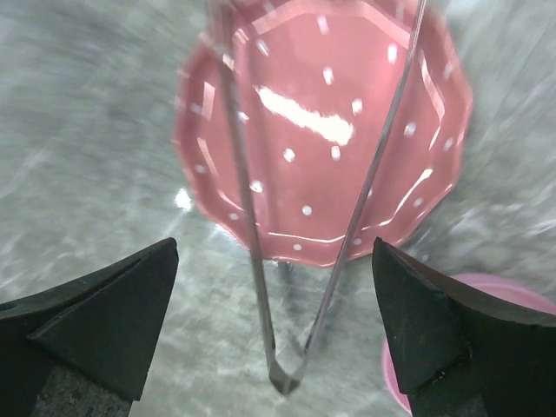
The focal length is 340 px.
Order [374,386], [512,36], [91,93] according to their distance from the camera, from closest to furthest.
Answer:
[512,36]
[374,386]
[91,93]

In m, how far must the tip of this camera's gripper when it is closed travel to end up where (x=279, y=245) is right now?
0.097

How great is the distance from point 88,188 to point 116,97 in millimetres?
81

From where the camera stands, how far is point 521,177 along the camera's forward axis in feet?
0.738

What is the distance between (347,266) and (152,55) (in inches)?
8.80

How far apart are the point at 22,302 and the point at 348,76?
8.48 inches

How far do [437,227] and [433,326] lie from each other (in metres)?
0.166

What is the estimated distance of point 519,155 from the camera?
0.224 metres

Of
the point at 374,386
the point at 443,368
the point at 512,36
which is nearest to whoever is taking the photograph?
the point at 443,368

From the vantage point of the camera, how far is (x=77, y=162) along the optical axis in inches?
11.46

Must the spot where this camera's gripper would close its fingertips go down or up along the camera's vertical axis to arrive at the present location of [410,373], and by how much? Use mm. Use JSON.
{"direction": "down", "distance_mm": 33}

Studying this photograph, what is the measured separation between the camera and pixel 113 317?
0.319 feet

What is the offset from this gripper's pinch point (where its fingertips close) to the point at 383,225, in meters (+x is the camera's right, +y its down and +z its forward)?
(0.073, -0.006, 0.083)

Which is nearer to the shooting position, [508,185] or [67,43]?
[508,185]

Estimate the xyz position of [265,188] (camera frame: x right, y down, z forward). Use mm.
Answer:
(-14, -14, 250)

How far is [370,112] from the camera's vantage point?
0.758 ft

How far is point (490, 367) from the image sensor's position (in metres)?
0.063

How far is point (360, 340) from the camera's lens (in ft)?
0.839

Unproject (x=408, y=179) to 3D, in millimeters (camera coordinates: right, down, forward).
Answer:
(83, -18, 229)

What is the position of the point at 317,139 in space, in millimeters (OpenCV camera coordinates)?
(23, -47, 240)

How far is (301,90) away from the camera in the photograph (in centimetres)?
23.9

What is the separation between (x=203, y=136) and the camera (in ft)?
0.840

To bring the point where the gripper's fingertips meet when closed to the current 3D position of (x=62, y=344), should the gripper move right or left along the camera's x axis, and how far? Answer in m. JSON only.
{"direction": "left", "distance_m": 0.044}

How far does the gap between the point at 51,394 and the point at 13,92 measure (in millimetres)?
325

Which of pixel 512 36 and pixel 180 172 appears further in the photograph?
pixel 180 172

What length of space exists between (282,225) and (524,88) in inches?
7.25

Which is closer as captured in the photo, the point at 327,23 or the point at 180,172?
the point at 327,23
